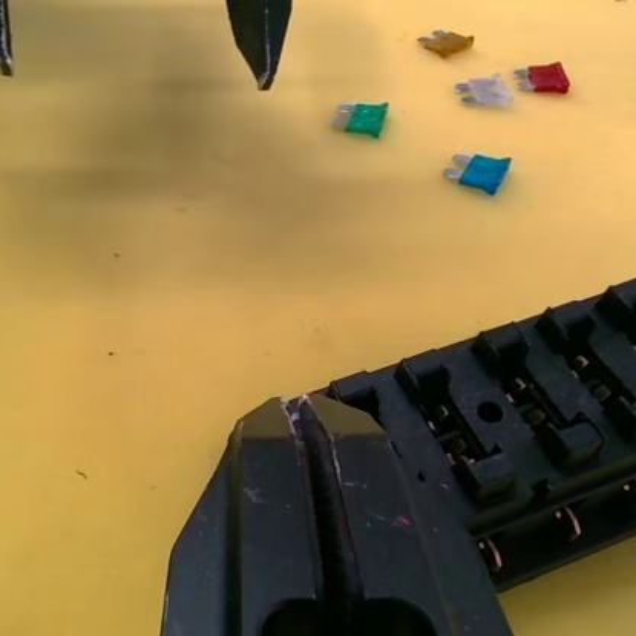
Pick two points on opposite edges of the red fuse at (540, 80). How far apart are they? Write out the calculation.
True size ≈ 1.8 cm
Endpoints: (520, 84), (567, 76)
Apparent size = √((567 - 520)² + (84 - 76)²) = 48 px
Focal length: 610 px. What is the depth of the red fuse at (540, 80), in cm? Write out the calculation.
Depth = focal length × true size / apparent size = 610 × 1.8 / 48 = 22.9 cm
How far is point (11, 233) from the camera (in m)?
0.185
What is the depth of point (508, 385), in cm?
12.7
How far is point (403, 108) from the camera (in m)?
0.231
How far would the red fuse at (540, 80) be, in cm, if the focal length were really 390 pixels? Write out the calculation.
Depth = focal length × true size / apparent size = 390 × 1.8 / 48 = 14.6 cm
